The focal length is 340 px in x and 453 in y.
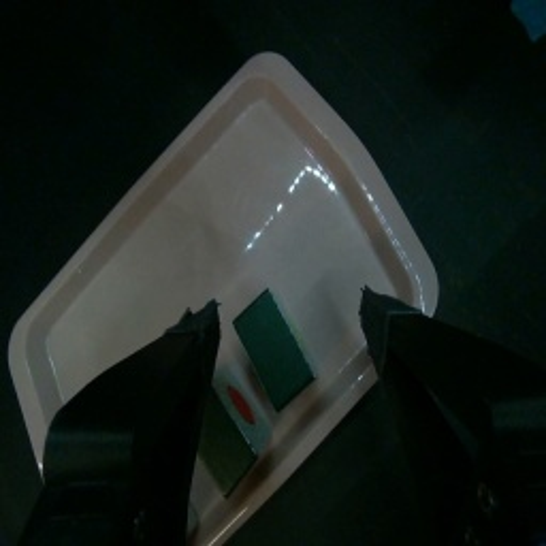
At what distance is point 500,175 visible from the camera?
0.623 ft

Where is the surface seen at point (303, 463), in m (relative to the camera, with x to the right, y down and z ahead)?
(0.017, 0.079, 0.186)

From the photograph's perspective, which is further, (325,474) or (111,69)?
(111,69)

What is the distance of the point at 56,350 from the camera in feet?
0.771

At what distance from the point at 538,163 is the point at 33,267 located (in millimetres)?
342

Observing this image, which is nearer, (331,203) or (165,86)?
(331,203)

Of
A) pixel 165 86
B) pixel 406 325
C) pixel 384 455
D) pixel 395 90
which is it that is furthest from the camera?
pixel 165 86

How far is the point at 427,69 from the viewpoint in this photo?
210 mm

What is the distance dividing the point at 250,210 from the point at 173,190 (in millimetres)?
59

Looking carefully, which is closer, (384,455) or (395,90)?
(384,455)

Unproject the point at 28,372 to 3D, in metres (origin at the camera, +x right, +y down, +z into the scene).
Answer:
(-0.166, 0.050, 0.226)

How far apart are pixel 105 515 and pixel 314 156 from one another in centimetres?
18.7

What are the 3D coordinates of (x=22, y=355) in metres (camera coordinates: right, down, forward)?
(-0.173, 0.042, 0.230)

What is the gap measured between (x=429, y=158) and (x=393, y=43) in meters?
0.066

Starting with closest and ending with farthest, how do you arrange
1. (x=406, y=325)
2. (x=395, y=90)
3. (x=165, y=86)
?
(x=406, y=325), (x=395, y=90), (x=165, y=86)

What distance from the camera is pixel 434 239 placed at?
192mm

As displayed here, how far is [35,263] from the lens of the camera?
0.829 feet

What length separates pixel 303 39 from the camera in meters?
0.234

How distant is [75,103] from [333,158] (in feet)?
0.708

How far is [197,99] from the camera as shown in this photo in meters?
0.245

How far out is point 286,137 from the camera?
22.3 centimetres

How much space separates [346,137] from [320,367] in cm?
10.6

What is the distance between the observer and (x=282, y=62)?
0.751ft
